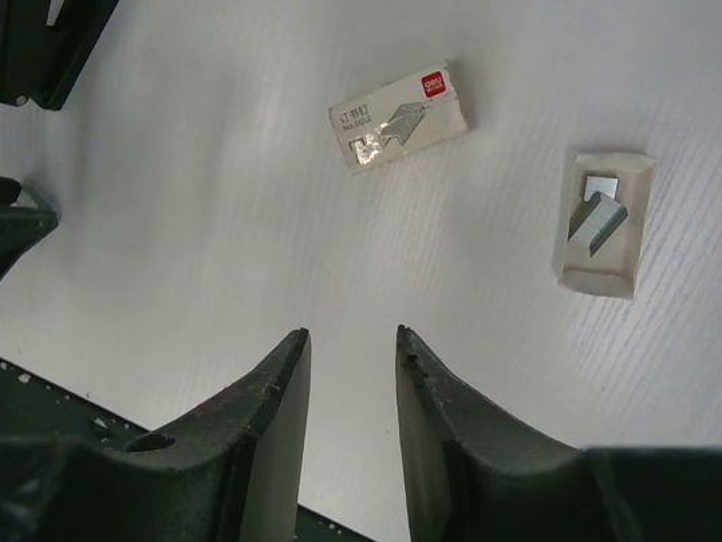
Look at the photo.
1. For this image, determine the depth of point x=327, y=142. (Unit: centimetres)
24.8 centimetres.
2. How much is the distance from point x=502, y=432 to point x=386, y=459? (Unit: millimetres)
222 millimetres.
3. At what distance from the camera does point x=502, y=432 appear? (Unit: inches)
3.1 inches.
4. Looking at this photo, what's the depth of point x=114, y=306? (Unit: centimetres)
31.6 centimetres.
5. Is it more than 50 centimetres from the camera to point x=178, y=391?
No.
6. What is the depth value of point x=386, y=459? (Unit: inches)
11.2 inches.
